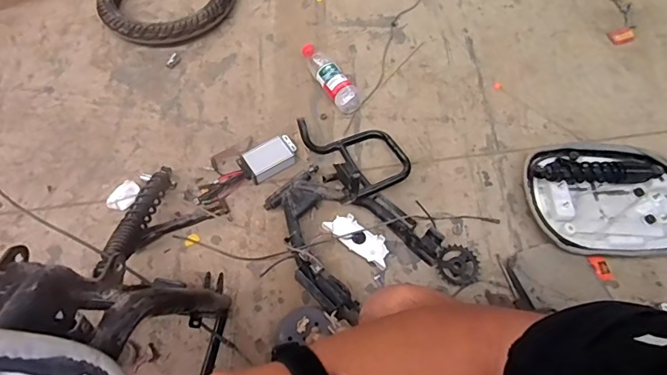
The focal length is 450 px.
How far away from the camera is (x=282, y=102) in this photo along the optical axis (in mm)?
1118

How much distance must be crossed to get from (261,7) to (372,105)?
1.512 ft

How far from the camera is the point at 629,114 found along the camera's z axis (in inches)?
43.24

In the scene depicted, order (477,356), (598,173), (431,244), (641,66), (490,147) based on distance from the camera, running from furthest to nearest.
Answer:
(641,66), (490,147), (598,173), (431,244), (477,356)

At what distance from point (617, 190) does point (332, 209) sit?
627 mm

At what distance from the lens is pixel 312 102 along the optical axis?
1118 mm

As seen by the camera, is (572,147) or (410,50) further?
(410,50)

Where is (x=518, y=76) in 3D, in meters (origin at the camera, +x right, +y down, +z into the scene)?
(0.486, -0.292, 1.166)

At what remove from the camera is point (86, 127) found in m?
1.06

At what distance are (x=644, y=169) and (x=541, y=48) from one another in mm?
437

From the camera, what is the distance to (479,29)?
4.105 ft

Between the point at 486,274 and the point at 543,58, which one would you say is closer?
the point at 486,274

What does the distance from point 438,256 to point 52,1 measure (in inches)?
49.30

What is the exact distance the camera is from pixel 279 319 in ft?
2.84

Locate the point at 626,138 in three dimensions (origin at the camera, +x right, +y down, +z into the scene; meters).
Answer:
(0.700, -0.118, 1.063)

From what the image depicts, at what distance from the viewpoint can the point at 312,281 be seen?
0.85 meters

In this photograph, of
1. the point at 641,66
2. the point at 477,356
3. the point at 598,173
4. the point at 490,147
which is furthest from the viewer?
the point at 641,66

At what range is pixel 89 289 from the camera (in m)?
0.49

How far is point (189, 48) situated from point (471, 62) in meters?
0.75

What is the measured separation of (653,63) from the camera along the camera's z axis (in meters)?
1.18

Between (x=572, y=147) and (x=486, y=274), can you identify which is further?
(x=572, y=147)

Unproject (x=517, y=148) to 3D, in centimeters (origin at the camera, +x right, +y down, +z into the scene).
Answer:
(43.6, -9.3, 105.7)

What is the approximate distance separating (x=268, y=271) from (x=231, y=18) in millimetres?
741
